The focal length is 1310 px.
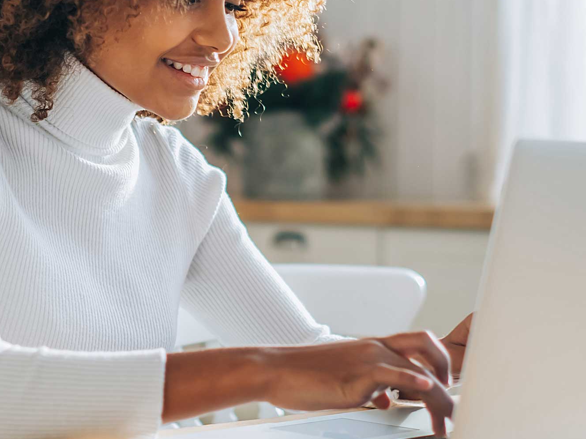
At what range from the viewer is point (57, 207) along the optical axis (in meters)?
1.16

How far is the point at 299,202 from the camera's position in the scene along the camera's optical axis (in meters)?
2.83

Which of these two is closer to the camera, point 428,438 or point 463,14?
point 428,438

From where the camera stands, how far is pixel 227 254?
133 centimetres

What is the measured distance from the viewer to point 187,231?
4.24 ft

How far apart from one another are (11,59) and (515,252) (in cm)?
62

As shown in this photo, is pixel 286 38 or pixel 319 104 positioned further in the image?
pixel 319 104

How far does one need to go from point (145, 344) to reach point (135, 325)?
0.08ft

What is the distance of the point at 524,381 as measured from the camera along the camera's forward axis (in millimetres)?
746

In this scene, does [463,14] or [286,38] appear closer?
[286,38]

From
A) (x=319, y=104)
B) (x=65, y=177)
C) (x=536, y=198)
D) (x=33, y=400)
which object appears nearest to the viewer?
(x=536, y=198)

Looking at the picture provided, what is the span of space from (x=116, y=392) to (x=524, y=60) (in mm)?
2268

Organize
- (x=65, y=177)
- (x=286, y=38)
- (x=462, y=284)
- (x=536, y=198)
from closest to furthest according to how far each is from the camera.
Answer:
(x=536, y=198) < (x=65, y=177) < (x=286, y=38) < (x=462, y=284)

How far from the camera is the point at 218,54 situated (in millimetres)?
1227

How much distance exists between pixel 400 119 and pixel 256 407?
1.62 m

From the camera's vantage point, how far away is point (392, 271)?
4.96ft

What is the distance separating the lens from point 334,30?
3.36m

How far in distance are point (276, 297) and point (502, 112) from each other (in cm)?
177

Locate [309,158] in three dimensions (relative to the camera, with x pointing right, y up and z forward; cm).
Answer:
(4, 14, 310)

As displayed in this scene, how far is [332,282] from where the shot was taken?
4.99 feet

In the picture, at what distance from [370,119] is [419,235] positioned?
0.65 metres

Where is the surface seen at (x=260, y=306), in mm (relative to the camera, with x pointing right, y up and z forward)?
(-33, -88, 1334)

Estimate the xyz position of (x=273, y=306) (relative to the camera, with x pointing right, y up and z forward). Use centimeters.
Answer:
(-2, -9, 133)
